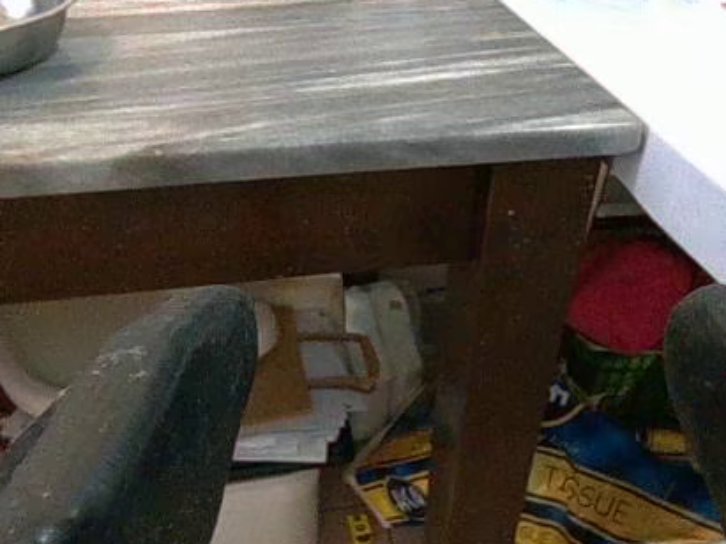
Guess how far the point at (640,479) is from the lens. Measure in cm. No need to be exact. approximately 78 cm
Estimate the camera's range to the point at (370,297). Measure in cm. No need to be exact. approximately 104 cm
Camera distance of the point at (55,131), in cm? No need to be exact. approximately 32 cm
Is the gap between the camera and the point at (85,387) smaller than 11 cm? yes
What's the distance to the point at (384,308) from the camera position, in cm? No need to be exact. approximately 106 cm
